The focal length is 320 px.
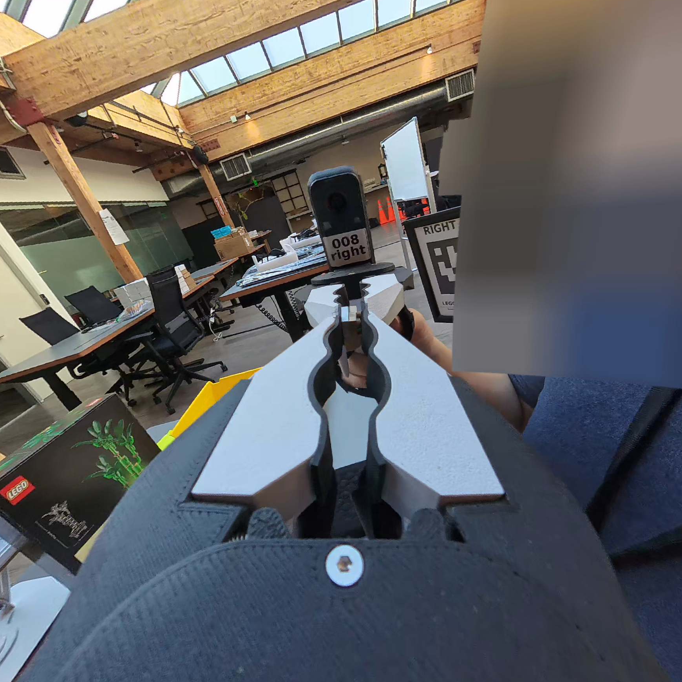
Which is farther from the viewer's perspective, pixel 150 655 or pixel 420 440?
pixel 420 440

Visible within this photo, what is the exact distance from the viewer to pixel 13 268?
173.63 inches

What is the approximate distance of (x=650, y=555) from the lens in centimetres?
18.8

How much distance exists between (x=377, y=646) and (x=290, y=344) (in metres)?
3.322

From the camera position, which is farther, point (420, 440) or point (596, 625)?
point (420, 440)

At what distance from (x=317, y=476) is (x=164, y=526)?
30 millimetres

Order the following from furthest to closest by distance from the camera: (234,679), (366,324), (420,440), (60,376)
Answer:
(60,376)
(366,324)
(420,440)
(234,679)

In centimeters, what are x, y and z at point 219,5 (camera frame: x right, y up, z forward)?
(-123.8, 345.4, 336.0)

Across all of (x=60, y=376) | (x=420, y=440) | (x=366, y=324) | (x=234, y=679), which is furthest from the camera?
(x=60, y=376)

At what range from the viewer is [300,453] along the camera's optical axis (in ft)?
0.240

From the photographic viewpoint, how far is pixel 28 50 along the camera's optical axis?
11.537 ft

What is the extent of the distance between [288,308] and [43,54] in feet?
14.035

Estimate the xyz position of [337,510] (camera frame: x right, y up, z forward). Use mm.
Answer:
(-4, -261, 484)

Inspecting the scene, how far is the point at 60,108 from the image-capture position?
146.59 inches

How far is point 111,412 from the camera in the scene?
52.1cm

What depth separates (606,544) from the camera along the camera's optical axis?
0.713 feet

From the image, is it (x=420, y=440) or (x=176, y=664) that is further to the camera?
(x=420, y=440)

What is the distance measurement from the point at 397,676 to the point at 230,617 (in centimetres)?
2.4

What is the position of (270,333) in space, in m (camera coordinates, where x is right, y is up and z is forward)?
(-0.829, 0.090, 3.825)

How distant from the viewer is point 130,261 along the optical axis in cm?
448.8

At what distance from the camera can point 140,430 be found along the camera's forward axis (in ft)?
1.838

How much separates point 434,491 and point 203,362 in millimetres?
3814

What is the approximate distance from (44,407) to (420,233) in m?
5.144
